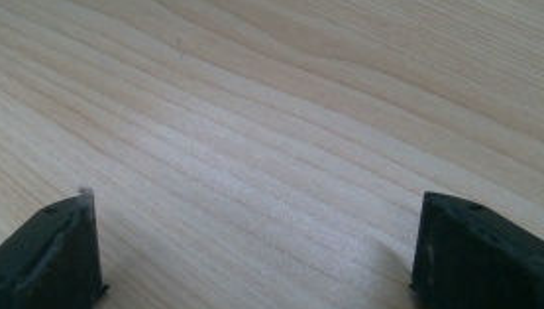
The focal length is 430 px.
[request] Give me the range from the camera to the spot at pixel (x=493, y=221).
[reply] 8.9 cm.
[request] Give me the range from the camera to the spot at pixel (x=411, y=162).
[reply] 16.5 cm.
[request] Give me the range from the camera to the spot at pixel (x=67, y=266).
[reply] 7.8 cm.
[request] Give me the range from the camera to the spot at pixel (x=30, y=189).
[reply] 14.8 cm.
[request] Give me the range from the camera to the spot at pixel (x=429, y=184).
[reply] 16.1 cm.
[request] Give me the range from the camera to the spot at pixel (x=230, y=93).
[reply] 17.5 cm.
